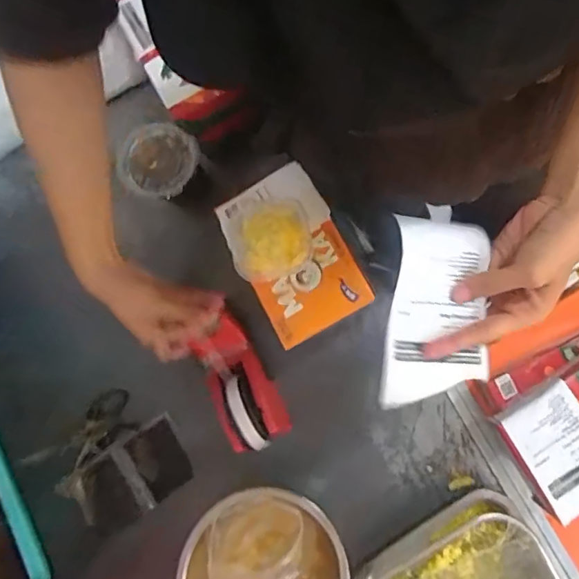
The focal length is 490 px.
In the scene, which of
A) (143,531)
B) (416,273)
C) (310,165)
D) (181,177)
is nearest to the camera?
(416,273)

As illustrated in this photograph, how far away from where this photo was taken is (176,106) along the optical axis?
1.907ft

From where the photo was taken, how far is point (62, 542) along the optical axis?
649 millimetres

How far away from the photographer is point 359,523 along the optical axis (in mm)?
624

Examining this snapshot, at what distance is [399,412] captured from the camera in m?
0.631

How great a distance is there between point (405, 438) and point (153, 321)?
33.2cm

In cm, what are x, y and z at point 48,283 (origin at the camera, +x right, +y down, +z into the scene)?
(-35.8, -1.7, 82.4)

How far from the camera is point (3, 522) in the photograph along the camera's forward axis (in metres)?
0.613

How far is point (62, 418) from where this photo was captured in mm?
860

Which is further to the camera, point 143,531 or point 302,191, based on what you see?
point 143,531

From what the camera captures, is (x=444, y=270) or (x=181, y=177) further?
(x=181, y=177)

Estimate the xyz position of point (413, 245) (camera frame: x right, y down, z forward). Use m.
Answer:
(0.093, -0.034, 0.348)

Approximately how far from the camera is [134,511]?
2.154 feet

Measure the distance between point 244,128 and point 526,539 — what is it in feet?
1.933

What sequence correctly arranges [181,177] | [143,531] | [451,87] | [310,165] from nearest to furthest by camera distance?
[451,87] < [310,165] < [181,177] < [143,531]

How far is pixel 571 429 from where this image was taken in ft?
1.564

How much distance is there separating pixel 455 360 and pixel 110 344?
0.701 meters

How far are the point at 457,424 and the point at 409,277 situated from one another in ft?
1.098

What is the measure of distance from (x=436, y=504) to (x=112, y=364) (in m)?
0.588

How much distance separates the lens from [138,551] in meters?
0.658

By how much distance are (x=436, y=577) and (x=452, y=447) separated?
0.141m

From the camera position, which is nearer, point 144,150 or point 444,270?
point 444,270

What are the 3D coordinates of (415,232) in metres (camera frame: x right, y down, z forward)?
(0.095, -0.043, 0.349)
